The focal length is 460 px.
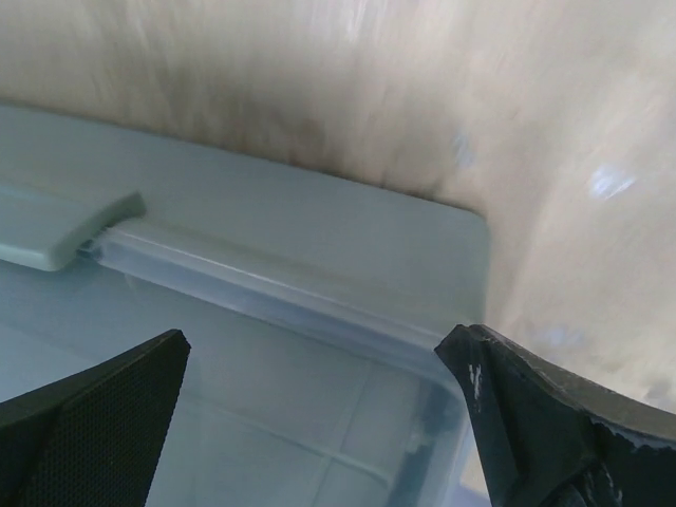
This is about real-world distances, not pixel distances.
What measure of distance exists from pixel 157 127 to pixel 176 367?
0.715 ft

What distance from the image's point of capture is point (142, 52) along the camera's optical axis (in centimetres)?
26.8

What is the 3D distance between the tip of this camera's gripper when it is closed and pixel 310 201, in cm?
11.0

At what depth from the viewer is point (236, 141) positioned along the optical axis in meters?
0.281

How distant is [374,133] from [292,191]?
5.4cm

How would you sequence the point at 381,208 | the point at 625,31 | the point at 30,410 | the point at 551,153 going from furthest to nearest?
the point at 381,208, the point at 551,153, the point at 625,31, the point at 30,410

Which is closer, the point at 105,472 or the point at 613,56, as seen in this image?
the point at 105,472

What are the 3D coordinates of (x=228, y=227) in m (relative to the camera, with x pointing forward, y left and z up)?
(0.219, 0.052, 0.012)

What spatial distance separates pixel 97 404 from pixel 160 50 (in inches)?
9.15

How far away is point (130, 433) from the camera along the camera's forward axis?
10.3 cm

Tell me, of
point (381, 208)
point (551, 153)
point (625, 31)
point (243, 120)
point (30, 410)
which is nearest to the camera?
point (30, 410)

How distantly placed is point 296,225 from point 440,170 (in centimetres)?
8.2

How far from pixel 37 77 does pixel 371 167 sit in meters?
0.246

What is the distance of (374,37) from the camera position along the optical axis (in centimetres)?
21.0

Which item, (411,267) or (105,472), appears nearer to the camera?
(105,472)

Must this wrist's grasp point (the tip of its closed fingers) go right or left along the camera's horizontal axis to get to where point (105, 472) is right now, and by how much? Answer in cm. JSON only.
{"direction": "left", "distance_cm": 4.4}

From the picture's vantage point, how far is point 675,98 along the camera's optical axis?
0.579ft

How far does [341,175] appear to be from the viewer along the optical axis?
26.6 cm

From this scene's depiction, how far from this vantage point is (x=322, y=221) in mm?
228

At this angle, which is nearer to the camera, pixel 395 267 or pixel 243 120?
pixel 395 267

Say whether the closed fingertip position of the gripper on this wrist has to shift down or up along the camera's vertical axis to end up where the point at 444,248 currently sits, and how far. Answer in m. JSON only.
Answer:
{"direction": "up", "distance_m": 0.028}

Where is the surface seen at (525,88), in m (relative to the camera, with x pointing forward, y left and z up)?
(0.197, -0.083, 0.073)

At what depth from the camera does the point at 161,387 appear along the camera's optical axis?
119 millimetres

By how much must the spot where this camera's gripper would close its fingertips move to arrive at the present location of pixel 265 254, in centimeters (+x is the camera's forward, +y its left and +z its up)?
(5.6, 2.9, 2.5)

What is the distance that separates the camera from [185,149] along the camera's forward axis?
28.8cm

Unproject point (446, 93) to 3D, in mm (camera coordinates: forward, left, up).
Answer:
(212, -51, 75)
